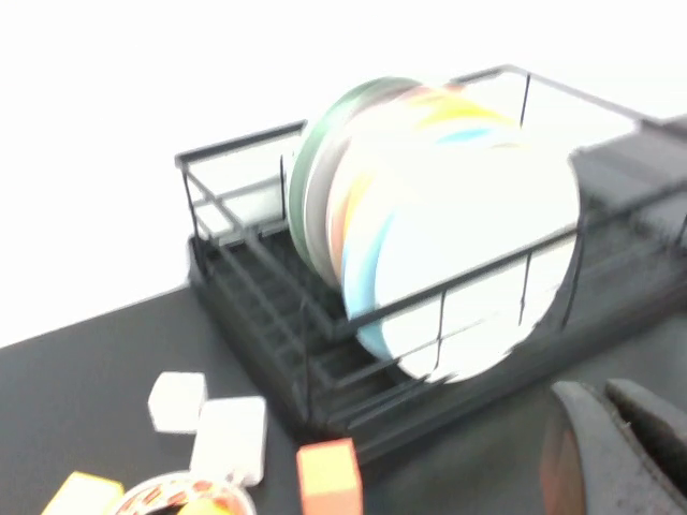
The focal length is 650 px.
plate pixel	x=473, y=236
camera-to-point x=54, y=440 distance	507 mm
